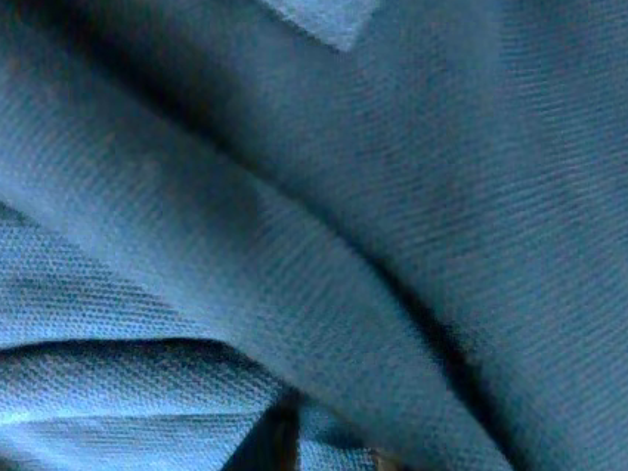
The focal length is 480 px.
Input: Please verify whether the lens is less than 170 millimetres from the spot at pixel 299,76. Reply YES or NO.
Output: YES
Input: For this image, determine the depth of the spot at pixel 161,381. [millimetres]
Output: About 84 millimetres
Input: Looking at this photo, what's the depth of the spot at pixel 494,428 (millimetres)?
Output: About 78 millimetres
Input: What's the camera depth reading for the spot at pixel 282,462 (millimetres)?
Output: About 68 millimetres
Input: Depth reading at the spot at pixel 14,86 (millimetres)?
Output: About 73 millimetres
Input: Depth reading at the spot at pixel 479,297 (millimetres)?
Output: About 78 millimetres
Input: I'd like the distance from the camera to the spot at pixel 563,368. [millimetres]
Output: About 80 millimetres
